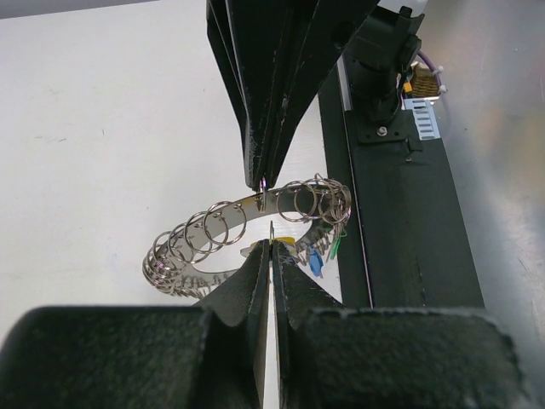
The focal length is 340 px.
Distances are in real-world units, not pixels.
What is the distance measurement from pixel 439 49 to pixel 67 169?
2.022ft

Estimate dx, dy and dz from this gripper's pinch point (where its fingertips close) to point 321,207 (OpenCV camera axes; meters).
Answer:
(0.029, -0.018, 0.043)

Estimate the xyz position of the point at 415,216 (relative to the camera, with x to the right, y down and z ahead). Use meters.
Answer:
(0.186, 0.008, 0.437)

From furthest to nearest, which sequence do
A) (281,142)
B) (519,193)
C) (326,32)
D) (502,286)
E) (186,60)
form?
(186,60), (519,193), (502,286), (281,142), (326,32)

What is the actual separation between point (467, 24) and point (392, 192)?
1.095ft

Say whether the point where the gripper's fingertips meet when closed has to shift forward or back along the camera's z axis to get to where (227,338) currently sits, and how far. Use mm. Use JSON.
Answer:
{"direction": "back", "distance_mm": 105}

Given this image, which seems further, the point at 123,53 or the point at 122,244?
the point at 123,53

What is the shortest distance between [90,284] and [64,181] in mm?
172

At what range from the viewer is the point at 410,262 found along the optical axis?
0.419m

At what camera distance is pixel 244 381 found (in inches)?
2.51

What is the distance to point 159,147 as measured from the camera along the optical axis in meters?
0.511

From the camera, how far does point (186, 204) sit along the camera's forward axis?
1.554 feet

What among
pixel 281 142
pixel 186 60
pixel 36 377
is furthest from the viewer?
pixel 186 60

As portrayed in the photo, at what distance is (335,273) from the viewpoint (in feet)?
1.399

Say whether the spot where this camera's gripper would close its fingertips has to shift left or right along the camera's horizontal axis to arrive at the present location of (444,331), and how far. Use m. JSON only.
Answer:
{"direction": "right", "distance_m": 0.018}

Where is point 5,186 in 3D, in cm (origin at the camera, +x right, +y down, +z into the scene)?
(-41.6, -3.7, 51.1)

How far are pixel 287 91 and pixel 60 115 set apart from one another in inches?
22.36

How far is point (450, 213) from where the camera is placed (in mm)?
435

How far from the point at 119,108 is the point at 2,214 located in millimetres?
236

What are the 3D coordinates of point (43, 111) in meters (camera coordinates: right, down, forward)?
(-0.389, -0.166, 0.557)

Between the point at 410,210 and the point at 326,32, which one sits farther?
the point at 410,210

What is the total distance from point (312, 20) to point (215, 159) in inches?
15.84

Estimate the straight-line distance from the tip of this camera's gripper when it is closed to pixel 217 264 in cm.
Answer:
30.4

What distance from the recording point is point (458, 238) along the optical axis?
16.64 inches

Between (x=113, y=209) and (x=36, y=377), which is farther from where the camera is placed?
(x=113, y=209)

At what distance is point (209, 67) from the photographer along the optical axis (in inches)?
21.95

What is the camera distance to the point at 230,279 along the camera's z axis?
0.099 m
